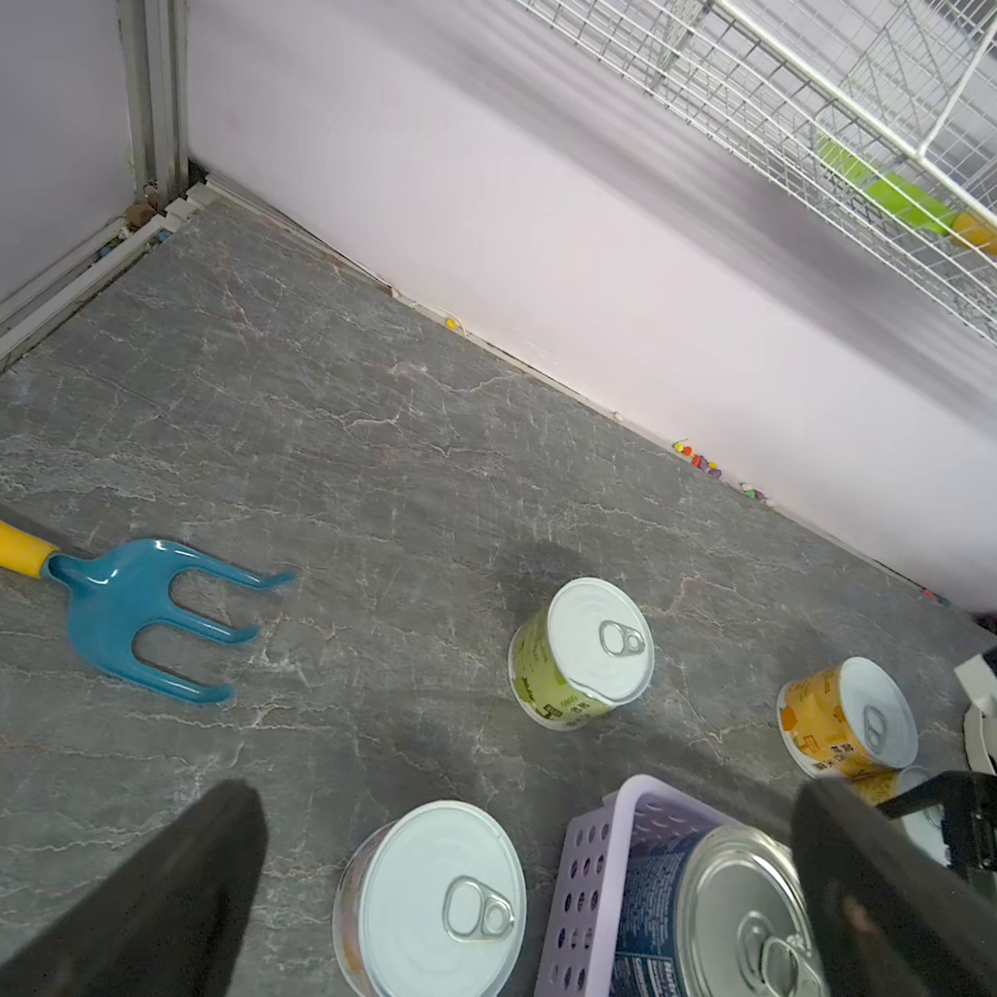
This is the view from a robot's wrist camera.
Taken left-right from the claw, the blue garden fork at (120, 595) is located 21.2 centimetres to the left.
The gripper's remaining advance to be level with the blue garden fork at (120, 595) is 18.0 centimetres.
